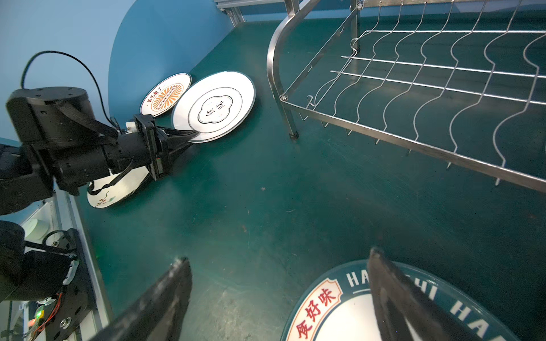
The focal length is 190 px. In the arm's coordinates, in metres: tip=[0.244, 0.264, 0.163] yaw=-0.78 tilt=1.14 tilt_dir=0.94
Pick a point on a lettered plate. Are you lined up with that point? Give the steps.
Lettered plate: at (334, 325)
Spot straight below the gripper: (316, 293)
Error right in the picture ~ 0.013 m
Error up in the picture ~ -0.024 m
Picture right, in the arm's axes = (cos(yaw), sin(yaw)) = (cos(-0.78), sin(-0.78)) = (0.711, -0.703)
Picture up, in the arm's axes = (-sin(yaw), cos(yaw)) = (0.703, 0.711)
Move = error right * picture right + error up * picture up = 0.013 * (0.711, -0.703) + (-0.024) * (0.703, 0.711) = (-0.008, -0.026) m
New position = tip + move = (0.244, 0.264) + (-0.008, -0.026) = (0.236, 0.238) m
Distance to move = sqrt((-0.008)**2 + (-0.026)**2) = 0.027 m
Lined up (within 0.02 m)? 0.027 >= 0.02, so no
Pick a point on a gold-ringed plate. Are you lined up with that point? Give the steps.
Gold-ringed plate: at (213, 108)
Spot straight below the gripper: (316, 293)
Error right in the picture ~ -0.198 m
Error up in the picture ~ 0.353 m
Picture right, in the arm's axes = (cos(yaw), sin(yaw)) = (cos(-0.78), sin(-0.78)) = (0.711, -0.703)
Picture up, in the arm's axes = (-sin(yaw), cos(yaw)) = (0.703, 0.711)
Move = error right * picture right + error up * picture up = -0.198 * (0.711, -0.703) + 0.353 * (0.703, 0.711) = (0.107, 0.390) m
New position = tip + move = (0.244, 0.264) + (0.107, 0.390) = (0.351, 0.654) m
Distance to move = sqrt(0.107**2 + 0.390**2) = 0.404 m
Lined up (within 0.02 m)? 0.404 >= 0.02, so no
